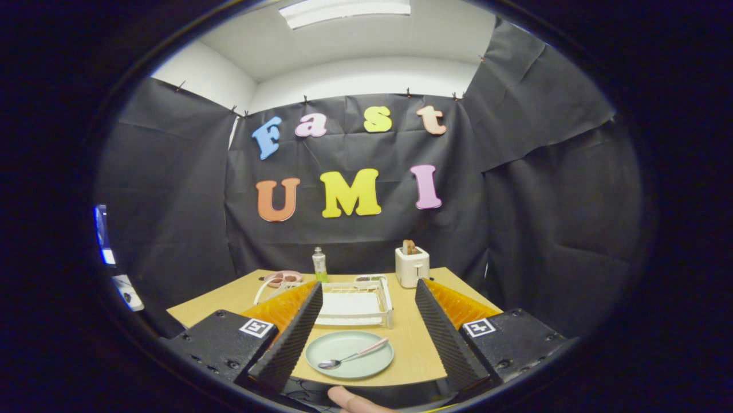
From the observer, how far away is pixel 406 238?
103.5 cm

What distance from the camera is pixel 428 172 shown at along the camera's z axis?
41.46 inches

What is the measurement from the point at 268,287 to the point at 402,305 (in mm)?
589

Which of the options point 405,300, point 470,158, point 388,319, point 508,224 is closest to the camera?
point 388,319

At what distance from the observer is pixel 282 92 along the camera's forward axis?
1126 mm

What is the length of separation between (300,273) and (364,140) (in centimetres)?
102.0

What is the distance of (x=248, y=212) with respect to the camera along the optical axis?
102.6 cm

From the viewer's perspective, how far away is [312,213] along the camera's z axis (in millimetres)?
1049

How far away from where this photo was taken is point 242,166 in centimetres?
103.5

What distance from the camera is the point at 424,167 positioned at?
1055mm

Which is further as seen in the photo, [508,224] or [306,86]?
[306,86]

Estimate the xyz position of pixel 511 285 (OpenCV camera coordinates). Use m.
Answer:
(0.756, 0.465, 0.692)

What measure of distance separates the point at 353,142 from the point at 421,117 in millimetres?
517

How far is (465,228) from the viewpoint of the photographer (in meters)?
1.023

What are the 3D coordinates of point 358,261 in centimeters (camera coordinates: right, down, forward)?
(-7.6, 33.7, 103.0)

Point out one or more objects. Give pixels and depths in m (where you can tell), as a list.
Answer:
- dish rack (356, 303): 0.586 m
- plate (349, 355)
- bottle (319, 264): 0.778 m

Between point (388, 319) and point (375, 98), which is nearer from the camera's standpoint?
point (388, 319)

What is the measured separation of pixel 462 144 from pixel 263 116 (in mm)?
1499
